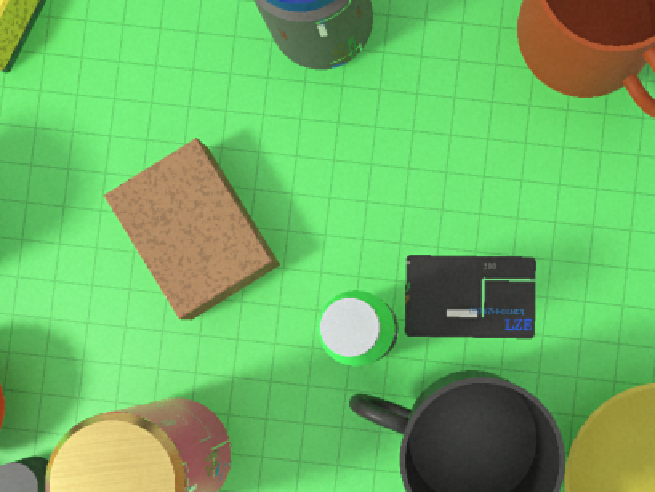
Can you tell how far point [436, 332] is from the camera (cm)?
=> 52.0 cm
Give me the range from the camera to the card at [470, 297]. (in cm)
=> 52.0 cm
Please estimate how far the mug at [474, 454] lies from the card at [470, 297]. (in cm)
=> 10.3 cm
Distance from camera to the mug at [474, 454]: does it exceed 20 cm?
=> Yes
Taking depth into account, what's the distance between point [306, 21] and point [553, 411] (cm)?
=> 28.4 cm
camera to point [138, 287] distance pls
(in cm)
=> 54.9 cm
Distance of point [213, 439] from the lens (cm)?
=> 49.2 cm
